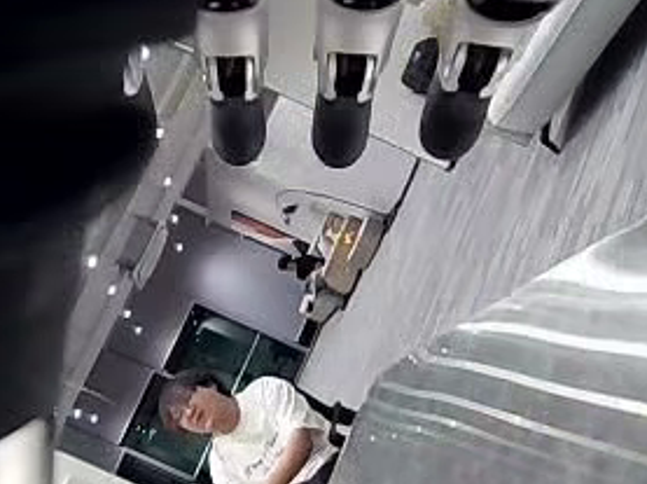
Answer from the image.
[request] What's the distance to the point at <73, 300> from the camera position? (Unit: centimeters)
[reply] It's roughly 6.2 cm from the lens.
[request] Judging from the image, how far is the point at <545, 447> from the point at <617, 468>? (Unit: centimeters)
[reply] Estimated: 4.5 cm.
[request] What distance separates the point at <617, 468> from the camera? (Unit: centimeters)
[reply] 24.3 cm.
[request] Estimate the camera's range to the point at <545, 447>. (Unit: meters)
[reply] Around 0.286 m.
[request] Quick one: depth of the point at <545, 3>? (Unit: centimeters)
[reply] About 12.7 cm.
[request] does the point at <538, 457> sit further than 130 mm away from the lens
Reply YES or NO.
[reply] YES
